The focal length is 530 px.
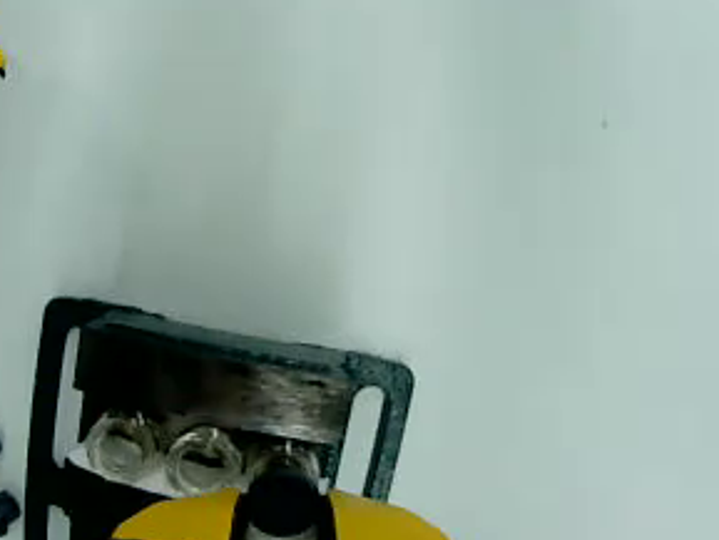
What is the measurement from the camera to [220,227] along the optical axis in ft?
0.602

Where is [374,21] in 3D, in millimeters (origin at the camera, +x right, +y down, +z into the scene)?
(9, -99, 195)

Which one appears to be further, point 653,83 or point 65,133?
point 653,83

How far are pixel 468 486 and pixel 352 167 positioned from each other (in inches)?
5.21

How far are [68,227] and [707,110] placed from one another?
304 millimetres

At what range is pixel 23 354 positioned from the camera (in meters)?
0.170

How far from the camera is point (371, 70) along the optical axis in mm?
194

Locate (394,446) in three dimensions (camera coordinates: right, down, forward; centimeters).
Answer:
(1.4, 6.4, 18.6)

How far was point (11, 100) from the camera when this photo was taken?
171mm

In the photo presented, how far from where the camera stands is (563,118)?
207 mm

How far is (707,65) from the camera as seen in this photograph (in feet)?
0.740

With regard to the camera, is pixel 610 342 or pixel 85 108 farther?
pixel 610 342

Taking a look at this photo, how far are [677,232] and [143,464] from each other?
0.237m

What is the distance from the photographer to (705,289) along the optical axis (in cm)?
21.8

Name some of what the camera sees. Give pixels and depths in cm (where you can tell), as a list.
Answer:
- dark rubber stopper (282,496): 11.5 cm
- vise (220,357): 14.1 cm
- glass vials (205,461)

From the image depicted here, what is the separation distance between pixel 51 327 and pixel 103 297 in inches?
0.91

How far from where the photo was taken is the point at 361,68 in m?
0.194
